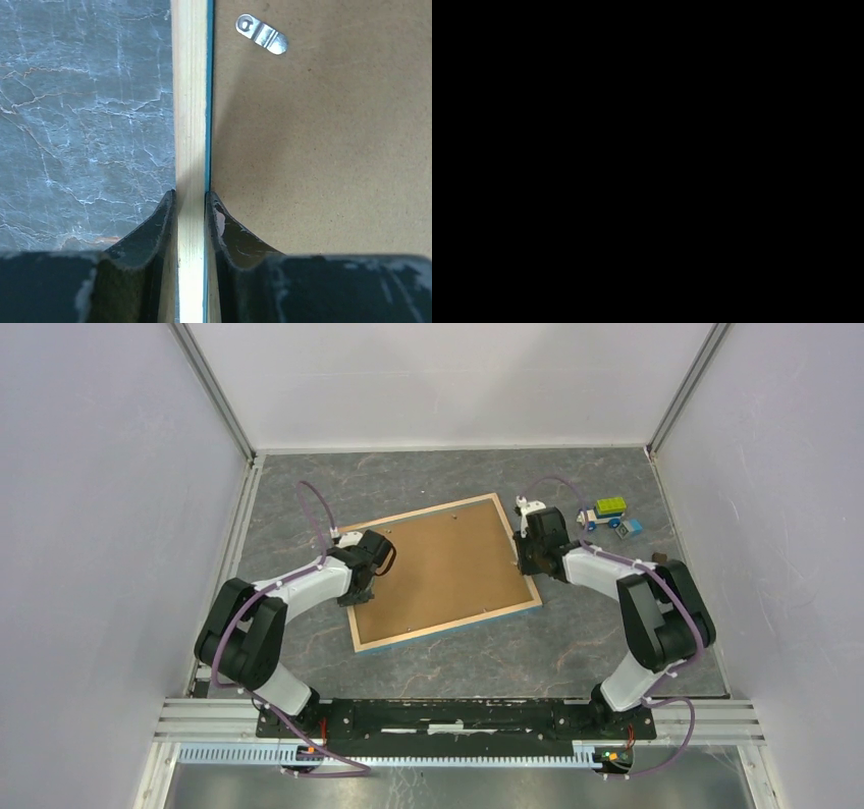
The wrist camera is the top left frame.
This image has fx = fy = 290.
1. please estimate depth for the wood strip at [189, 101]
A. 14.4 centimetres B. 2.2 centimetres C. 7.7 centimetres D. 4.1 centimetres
A
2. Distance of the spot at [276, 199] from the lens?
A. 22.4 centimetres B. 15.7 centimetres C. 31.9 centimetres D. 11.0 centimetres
B
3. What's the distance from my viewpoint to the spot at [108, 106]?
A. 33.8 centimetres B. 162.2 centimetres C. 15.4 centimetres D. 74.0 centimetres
C
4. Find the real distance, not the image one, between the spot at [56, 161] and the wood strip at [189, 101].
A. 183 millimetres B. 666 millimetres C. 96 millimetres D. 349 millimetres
C
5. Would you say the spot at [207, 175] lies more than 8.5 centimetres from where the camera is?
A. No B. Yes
B
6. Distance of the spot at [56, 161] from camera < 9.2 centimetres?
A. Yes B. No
B
